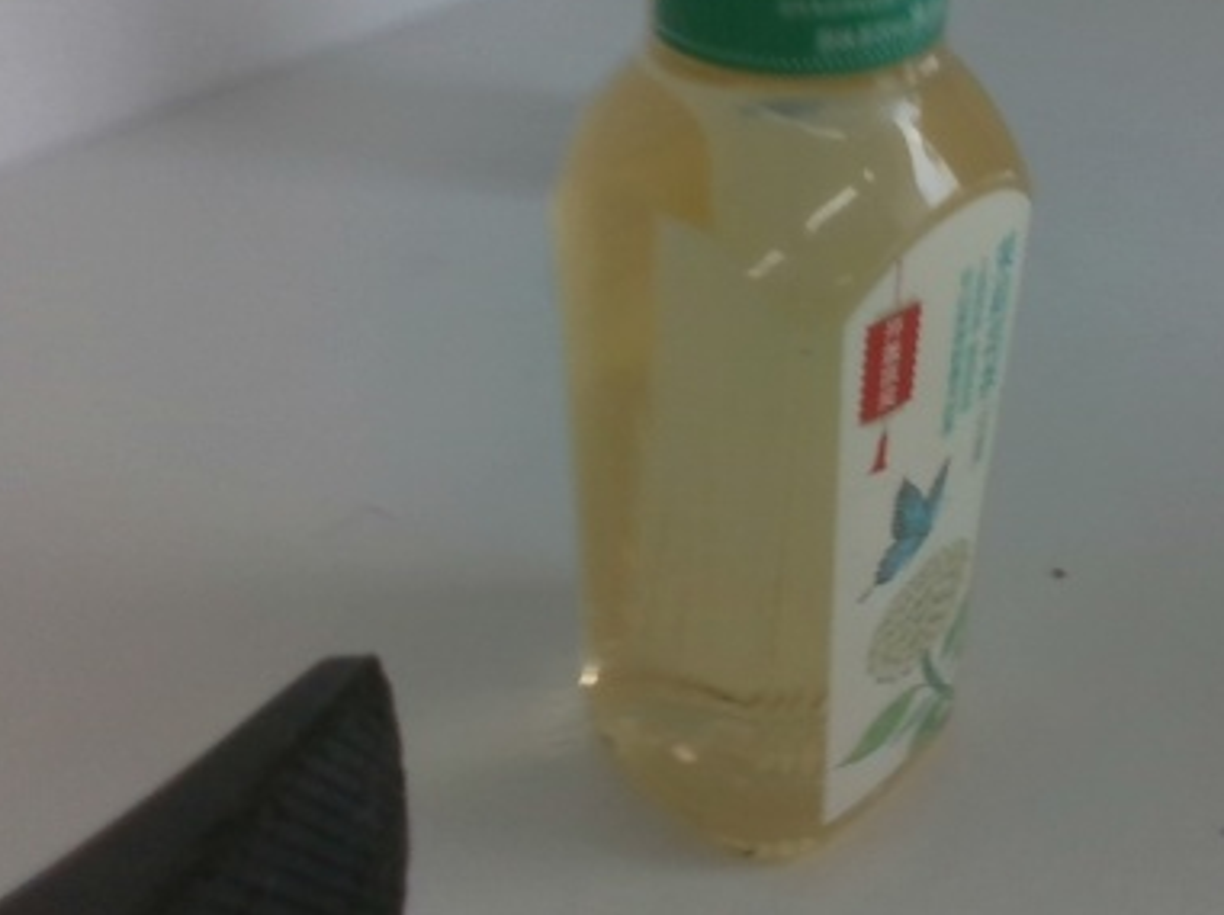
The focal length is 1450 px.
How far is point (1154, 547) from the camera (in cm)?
33.7
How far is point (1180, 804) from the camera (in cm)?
27.9
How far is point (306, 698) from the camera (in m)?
0.106
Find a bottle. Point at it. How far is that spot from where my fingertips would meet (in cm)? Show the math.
Where the fingertips would meet: at (861, 731), depth ≈ 11.9 cm
Bottle: at (788, 213), depth ≈ 18.6 cm
Forward = object depth - fingertip depth = 18.6 - 11.9 = 6.7 cm
Right of the fingertips ≈ -0.7 cm
Down from the fingertips ≈ -5.0 cm
Straight-line distance = sqrt(forward^2 + right^2 + down^2) = sqrt(6.7^2 + (-0.7)^2 + (-5.0)^2) = 8.4 cm
